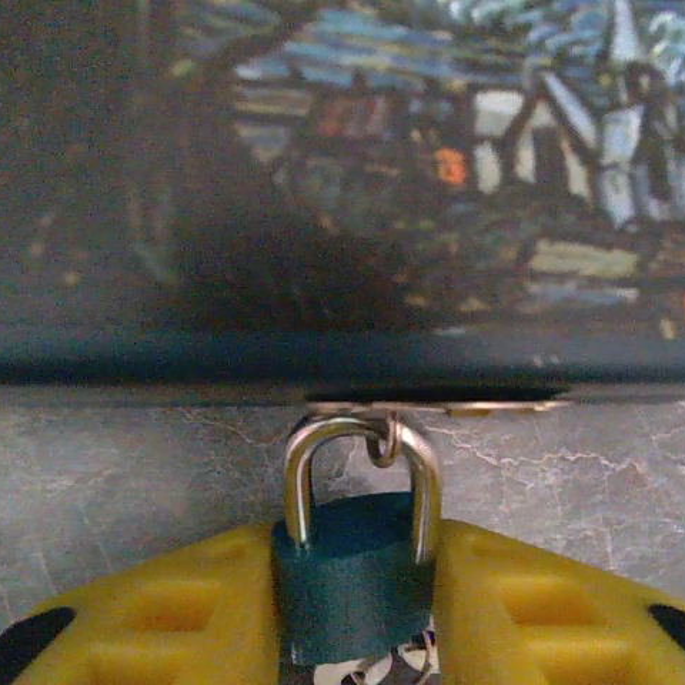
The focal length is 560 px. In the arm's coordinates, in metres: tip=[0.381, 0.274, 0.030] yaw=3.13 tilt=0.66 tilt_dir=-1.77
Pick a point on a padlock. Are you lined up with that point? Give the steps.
Padlock: pixel (351, 585)
Spot straight below the gripper: (359, 547)
Error right in the picture ≈ -0.003 m
Error up in the picture ≈ -0.002 m
Picture right, in the arm's axes = (cos(yaw), sin(yaw)) = (cos(3.13), sin(3.13)) = (-1.000, 0.012)
Picture up, in the arm's axes = (-sin(yaw), cos(yaw)) = (-0.012, -1.000)
Move = error right × picture right + error up × picture up = -0.003 × (-1.000, 0.012) + (-0.002) × (-0.012, -1.000) = (0.003, 0.002) m
New position = tip + move = (0.381, 0.274) + (0.003, 0.002) = (0.384, 0.276) m
Length of the move = √(0.003² + 0.002²) = 0.004 m
Lined up (within 0.02 m)? 0.004 < 0.02, so yes
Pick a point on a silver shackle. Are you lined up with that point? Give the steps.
Silver shackle: pixel (297, 473)
Spot straight below the gripper: (359, 547)
Error right in the picture ≈ -0.011 m
Error up in the picture ≈ 0.014 m
Picture right, in the arm's axes = (cos(yaw), sin(yaw)) = (cos(3.13), sin(3.13)) = (-1.000, 0.012)
Picture up, in the arm's axes = (-sin(yaw), cos(yaw)) = (-0.012, -1.000)
Move = error right × picture right + error up × picture up = -0.011 × (-1.000, 0.012) + 0.014 × (-0.012, -1.000) = (0.011, -0.014) m
New position = tip + move = (0.381, 0.274) + (0.011, -0.014) = (0.392, 0.260) m
Length of the move = √(0.011² + (-0.014)²) = 0.018 m
Lined up (within 0.02 m)? 0.018 < 0.02, so yes
